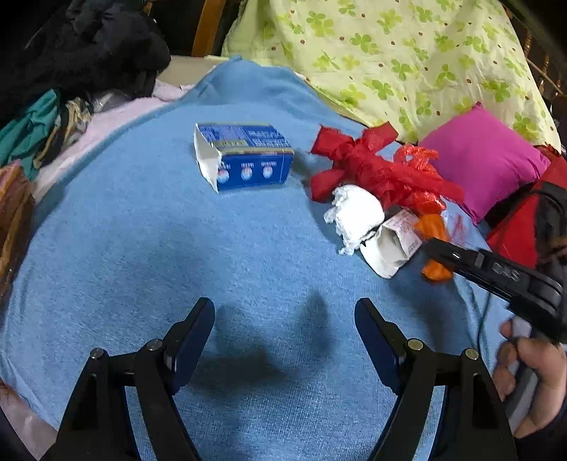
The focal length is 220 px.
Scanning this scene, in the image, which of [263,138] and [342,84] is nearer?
[263,138]

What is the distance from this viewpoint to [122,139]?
0.699ft

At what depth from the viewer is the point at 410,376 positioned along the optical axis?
5.3cm

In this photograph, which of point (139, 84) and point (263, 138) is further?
point (139, 84)

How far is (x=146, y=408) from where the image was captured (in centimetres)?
3.9

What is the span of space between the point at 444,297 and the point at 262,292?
202 millimetres

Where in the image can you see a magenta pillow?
[485, 160]

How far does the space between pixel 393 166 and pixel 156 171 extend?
252 mm

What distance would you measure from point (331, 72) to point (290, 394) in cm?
89.3

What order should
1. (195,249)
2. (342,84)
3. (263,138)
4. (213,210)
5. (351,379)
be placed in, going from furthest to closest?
(342,84) → (263,138) → (213,210) → (195,249) → (351,379)

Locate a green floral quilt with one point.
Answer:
[407,60]

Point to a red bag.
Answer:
(524, 220)

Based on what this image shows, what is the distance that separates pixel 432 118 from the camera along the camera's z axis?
632 mm

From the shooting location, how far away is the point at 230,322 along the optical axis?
127 millimetres

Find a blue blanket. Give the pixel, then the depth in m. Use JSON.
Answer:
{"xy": [177, 255], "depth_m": 0.143}

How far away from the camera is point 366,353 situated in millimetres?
135

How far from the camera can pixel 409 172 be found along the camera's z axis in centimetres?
20.3

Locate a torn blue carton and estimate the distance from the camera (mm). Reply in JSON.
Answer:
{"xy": [245, 154], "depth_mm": 184}

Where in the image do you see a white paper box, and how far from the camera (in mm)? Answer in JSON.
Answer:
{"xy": [393, 245], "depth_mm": 183}

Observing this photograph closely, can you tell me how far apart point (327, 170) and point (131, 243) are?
0.664ft

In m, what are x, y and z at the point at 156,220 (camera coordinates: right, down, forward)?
(-0.103, -0.020, 0.155)

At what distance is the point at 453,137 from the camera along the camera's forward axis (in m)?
0.441

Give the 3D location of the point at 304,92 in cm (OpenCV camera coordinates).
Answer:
(5.9, -40.6, 47.8)
